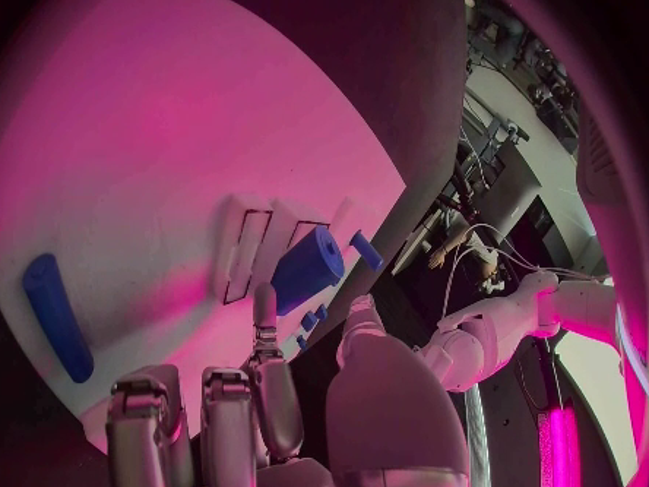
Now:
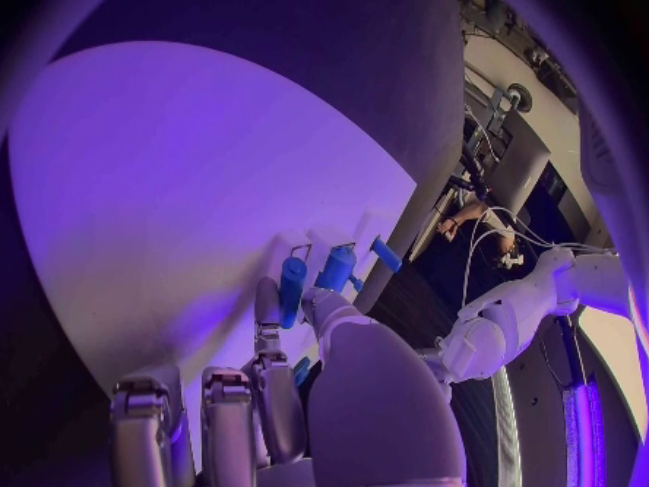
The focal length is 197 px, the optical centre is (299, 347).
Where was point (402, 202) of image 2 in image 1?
[389, 202]
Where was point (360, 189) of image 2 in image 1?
[341, 168]
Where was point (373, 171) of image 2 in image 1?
[358, 152]
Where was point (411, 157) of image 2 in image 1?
[402, 153]
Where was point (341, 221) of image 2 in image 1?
[317, 200]
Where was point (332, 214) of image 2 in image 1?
[306, 187]
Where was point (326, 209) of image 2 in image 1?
[299, 180]
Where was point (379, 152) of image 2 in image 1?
[367, 132]
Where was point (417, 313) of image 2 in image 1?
[394, 325]
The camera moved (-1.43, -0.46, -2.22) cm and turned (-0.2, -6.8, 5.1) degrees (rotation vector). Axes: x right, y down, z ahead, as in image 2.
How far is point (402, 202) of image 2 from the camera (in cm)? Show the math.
In image 1: (389, 202)
Lens distortion: too large to triangulate
Depth ≈ 23.7 cm
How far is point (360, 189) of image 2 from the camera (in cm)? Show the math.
In image 1: (341, 168)
Lens distortion: too large to triangulate
Depth ≈ 14.0 cm
